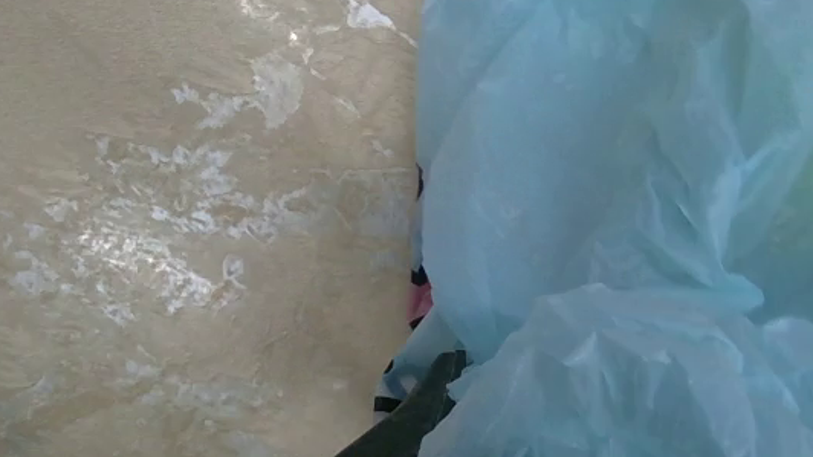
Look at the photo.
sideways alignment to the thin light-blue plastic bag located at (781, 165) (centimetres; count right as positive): 9
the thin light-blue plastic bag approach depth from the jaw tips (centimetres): 7
